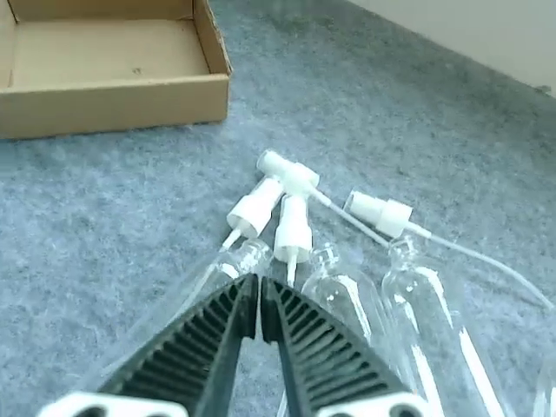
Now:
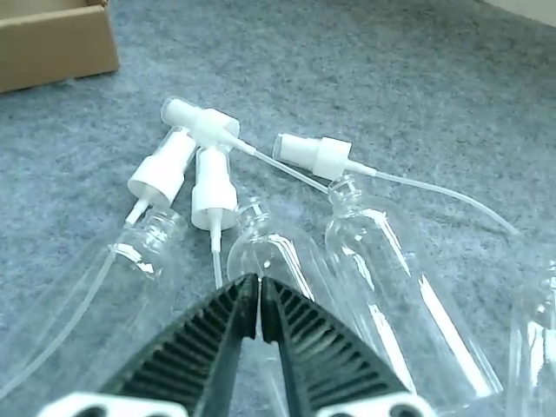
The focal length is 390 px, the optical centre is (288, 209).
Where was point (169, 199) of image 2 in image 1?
[258, 232]
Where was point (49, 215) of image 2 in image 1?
[163, 231]
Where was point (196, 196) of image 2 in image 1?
[279, 234]
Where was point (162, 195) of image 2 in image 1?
[253, 228]
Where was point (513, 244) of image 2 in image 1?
[548, 317]
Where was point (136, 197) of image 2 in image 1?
[231, 227]
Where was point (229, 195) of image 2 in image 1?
[306, 236]
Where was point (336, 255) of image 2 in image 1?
[389, 300]
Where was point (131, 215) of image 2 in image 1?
[227, 240]
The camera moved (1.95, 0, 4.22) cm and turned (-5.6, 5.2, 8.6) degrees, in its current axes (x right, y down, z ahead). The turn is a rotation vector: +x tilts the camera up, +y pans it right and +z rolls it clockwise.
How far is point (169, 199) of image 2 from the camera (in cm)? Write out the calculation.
In image 1: (258, 232)
Lens distortion: small
With the camera's turn undone = (258, 232) rotated by (5.6, -5.2, -8.6) degrees = (223, 201)
Shift in x = 223 - 169 = 54 px
Pixels from centre = 223 - 288 = -65 px
Depth = (focal length * move right - pixels from centre * move ahead) / shift = (390 * 1.95 - (-65) * 4.22) / 54 = (760.5 - (-274.3)) / 54 = 1034.8 / 54 = 19.2 cm
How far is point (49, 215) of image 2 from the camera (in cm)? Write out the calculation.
In image 1: (163, 231)
Lens distortion: small
With the camera's turn undone = (163, 231) rotated by (5.6, -5.2, -8.6) degrees = (125, 215)
Shift in x = 125 - 49 = 76 px
Pixels from centre = 125 - 288 = -163 px
Depth = (focal length * move right - pixels from centre * move ahead) / shift = (390 * 1.95 - (-163) * 4.22) / 76 = (760.5 - (-687.86)) / 76 = 1448.36 / 76 = 19.1 cm
